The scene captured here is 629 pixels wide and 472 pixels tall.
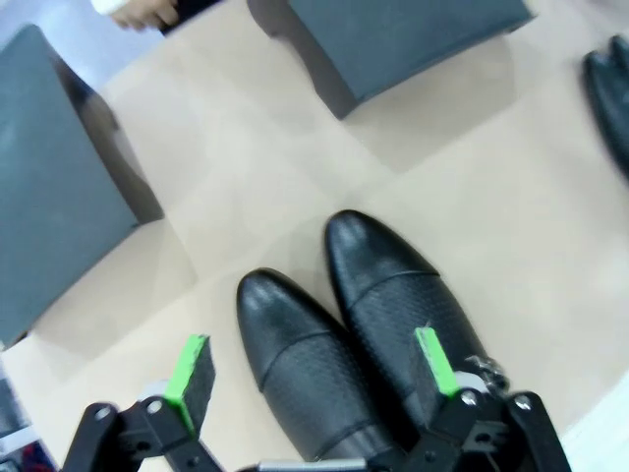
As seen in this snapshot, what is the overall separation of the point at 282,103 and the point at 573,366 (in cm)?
38.1

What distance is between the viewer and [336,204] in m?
0.298

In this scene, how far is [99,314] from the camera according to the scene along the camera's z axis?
298mm

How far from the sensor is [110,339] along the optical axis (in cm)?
29.5

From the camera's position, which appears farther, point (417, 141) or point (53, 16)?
point (53, 16)

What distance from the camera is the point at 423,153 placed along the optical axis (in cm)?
29.8

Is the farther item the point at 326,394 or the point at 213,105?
the point at 213,105

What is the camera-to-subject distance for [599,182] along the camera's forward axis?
11.23 inches

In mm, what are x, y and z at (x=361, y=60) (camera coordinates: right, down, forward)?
(35, -133, 238)

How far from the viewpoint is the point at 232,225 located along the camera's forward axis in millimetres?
300

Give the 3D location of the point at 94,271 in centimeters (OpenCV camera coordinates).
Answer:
(-21.4, 3.0, 30.3)

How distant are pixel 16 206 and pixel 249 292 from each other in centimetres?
22.0

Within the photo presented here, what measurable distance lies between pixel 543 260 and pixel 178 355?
1.130 ft

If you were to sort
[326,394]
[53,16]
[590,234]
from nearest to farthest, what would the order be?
[326,394], [590,234], [53,16]

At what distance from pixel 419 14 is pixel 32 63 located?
332 millimetres

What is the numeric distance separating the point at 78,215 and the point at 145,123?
0.419ft

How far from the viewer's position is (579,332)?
0.273 metres

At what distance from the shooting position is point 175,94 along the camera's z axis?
12.52 inches

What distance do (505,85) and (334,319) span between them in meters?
0.283

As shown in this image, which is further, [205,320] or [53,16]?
[53,16]

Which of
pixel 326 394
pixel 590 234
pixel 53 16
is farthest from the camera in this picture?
pixel 53 16

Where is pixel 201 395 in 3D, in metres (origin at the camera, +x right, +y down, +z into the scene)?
(-0.041, 0.056, 0.117)

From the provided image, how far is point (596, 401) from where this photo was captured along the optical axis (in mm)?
263
